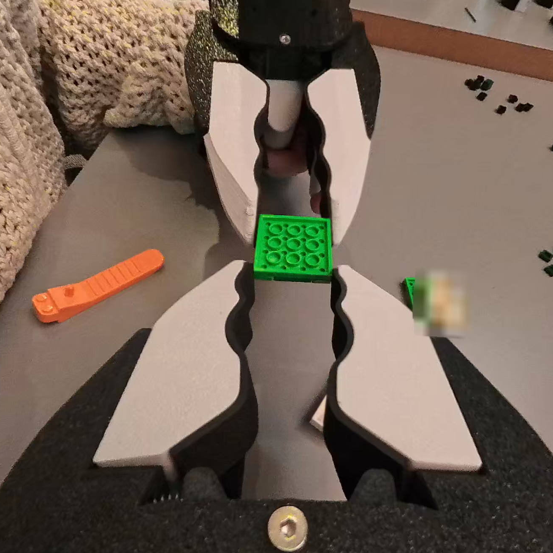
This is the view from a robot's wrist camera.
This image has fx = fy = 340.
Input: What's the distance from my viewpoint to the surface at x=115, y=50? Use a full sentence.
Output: The surface at x=115, y=50 is at a depth of 9.8 in.
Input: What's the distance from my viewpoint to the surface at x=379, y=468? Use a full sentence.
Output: The surface at x=379, y=468 is at a depth of 2.5 in.
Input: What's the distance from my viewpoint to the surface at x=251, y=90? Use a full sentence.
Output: The surface at x=251, y=90 is at a depth of 6.7 in.
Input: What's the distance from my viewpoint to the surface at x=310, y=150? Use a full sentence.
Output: The surface at x=310, y=150 is at a depth of 7.9 in.
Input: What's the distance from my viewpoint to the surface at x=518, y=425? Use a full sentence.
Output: The surface at x=518, y=425 is at a depth of 2.5 in.
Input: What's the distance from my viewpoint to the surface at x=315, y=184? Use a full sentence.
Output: The surface at x=315, y=184 is at a depth of 7.9 in.
